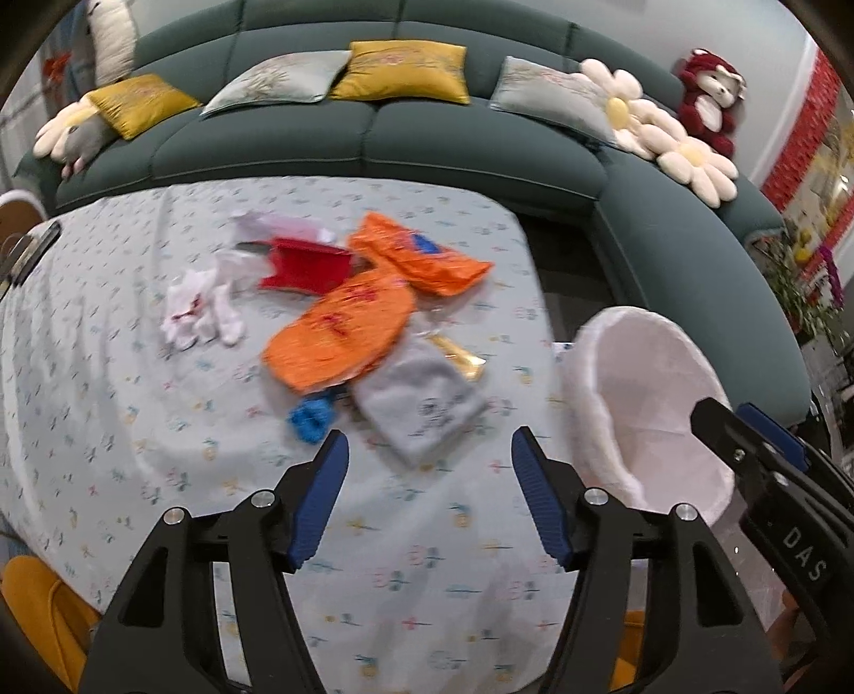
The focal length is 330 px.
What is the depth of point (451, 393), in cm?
24.1
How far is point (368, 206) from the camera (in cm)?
39.7
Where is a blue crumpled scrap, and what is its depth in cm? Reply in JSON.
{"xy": [310, 419], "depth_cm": 21.7}
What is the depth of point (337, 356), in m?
0.249
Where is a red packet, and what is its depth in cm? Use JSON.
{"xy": [305, 270], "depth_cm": 30.2}
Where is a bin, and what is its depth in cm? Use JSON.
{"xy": [641, 406], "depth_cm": 40.4}
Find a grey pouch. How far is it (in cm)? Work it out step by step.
Position in the image: (422, 406)
Endpoints: (380, 363), (455, 436)
Size in pixels = √((455 - 380)² + (436 - 363)²) = 105 px
Real size ≈ 8.0 cm
Depth = focal length × real size / size in pixels = 330 × 8.0 / 105 = 25.1 cm
